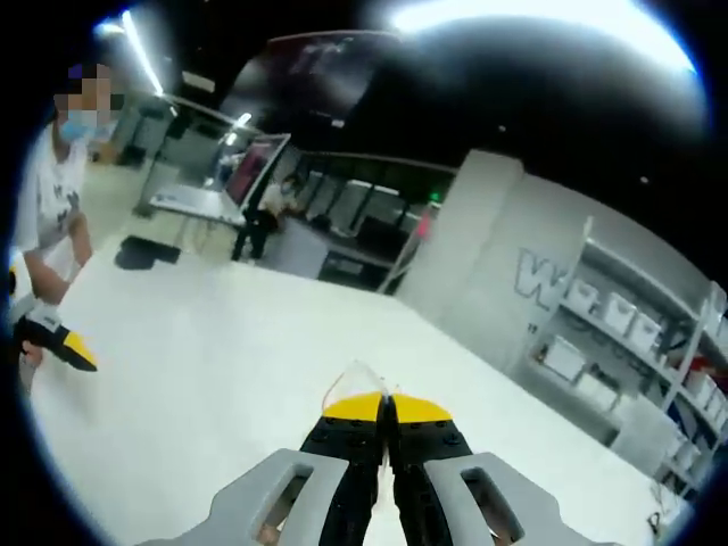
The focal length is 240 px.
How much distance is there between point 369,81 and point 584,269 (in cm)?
256.5

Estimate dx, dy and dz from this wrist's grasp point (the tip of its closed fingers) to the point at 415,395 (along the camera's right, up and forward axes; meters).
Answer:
(0.061, -0.173, 0.327)

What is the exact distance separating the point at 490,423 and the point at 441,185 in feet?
11.388

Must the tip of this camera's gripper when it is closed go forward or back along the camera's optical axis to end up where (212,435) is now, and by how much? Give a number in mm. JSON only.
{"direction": "forward", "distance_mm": 41}

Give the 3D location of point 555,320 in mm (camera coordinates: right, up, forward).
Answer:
(1816, -379, 2013)

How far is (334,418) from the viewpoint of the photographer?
8.0 cm

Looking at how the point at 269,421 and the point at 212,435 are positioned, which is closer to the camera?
the point at 212,435

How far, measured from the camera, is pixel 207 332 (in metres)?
0.308

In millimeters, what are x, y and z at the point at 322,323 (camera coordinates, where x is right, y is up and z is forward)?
(-140, -97, 569)

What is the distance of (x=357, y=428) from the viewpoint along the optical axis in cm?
7.4

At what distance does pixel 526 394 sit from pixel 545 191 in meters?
2.587

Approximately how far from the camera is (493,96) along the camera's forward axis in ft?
5.333

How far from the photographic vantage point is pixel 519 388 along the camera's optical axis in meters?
0.758

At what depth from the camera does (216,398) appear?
8.53 inches

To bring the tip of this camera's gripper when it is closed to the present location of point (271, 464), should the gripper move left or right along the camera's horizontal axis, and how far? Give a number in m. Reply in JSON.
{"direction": "left", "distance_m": 0.041}

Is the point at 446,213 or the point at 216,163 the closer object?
the point at 446,213

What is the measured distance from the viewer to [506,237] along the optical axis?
8.182ft

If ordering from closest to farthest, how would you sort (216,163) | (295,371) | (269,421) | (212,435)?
(212,435) < (269,421) < (295,371) < (216,163)

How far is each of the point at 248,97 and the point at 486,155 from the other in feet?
9.559

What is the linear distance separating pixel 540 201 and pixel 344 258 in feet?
7.770

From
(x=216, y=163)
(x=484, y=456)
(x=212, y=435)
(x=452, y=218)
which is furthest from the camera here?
(x=216, y=163)

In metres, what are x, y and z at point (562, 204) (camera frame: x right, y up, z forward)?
(2.119, 0.928, 2.118)

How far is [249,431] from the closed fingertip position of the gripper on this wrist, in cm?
20.8

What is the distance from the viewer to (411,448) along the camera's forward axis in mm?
63

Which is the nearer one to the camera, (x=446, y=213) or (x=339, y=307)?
(x=339, y=307)

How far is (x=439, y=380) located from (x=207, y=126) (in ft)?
17.865

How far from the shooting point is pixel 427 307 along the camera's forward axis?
276.6 centimetres
